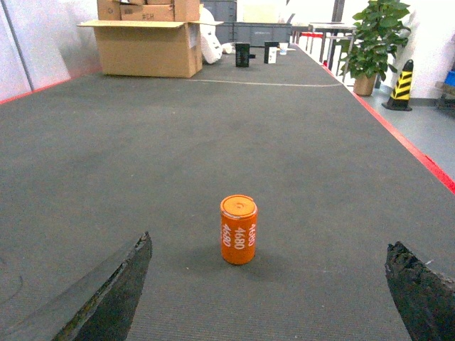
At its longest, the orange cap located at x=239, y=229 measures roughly 9 cm.
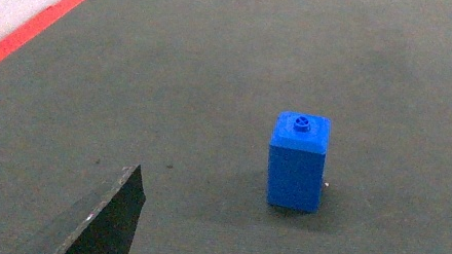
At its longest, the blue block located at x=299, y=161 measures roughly 9 cm.
